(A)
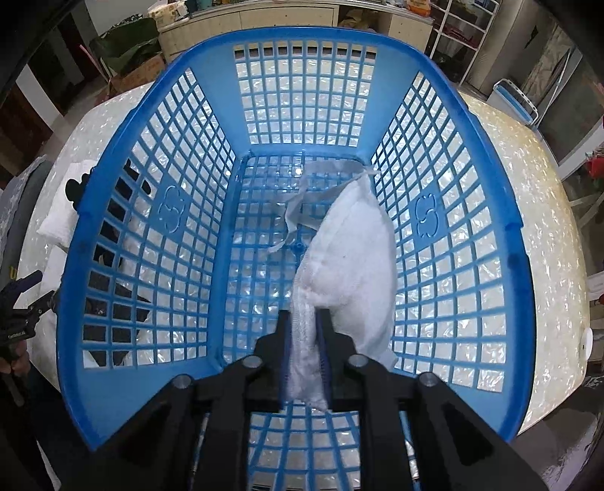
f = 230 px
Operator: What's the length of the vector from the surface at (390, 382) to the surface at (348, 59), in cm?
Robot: 19.5
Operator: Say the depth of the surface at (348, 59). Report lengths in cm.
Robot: 12.2
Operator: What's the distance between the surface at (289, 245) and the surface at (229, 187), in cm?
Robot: 7.8
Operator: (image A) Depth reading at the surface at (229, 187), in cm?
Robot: 19.5
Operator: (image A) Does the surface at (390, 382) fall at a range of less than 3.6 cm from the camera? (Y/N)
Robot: N
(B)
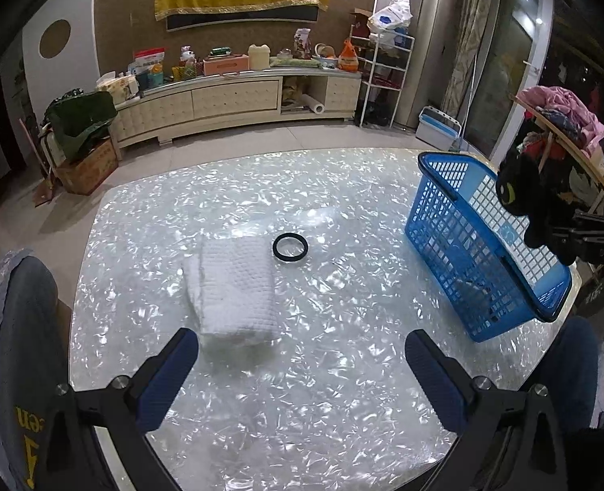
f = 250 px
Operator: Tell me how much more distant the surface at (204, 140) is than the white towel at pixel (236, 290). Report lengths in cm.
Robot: 111.6
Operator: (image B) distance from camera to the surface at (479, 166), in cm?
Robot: 32.2
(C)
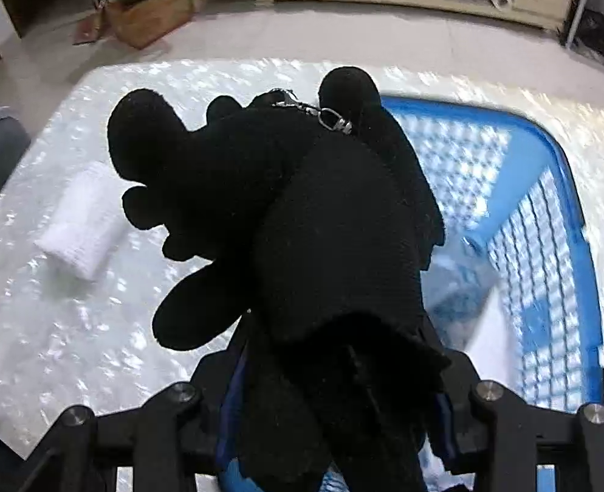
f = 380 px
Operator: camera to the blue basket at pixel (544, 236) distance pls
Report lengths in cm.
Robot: 19.9
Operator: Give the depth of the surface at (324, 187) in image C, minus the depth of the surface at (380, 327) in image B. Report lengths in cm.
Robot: -18.1
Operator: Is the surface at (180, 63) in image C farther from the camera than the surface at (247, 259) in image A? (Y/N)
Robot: Y
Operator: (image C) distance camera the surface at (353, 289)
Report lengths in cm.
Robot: 8.0
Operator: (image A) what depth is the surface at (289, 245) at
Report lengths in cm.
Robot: 18.4
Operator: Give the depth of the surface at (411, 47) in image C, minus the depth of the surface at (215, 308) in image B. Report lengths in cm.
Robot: 95.9
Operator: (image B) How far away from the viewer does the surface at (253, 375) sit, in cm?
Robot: 22.3
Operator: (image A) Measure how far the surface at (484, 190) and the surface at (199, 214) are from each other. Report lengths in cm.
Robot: 17.5
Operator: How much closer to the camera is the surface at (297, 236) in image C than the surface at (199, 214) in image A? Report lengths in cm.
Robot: 6.9
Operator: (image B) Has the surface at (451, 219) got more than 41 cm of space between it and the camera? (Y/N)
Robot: N
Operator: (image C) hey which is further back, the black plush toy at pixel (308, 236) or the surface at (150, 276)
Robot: surface at (150, 276)
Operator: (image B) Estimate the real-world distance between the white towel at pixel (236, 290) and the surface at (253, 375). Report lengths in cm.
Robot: 9.2
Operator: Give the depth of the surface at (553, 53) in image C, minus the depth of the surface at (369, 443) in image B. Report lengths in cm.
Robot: 95.3
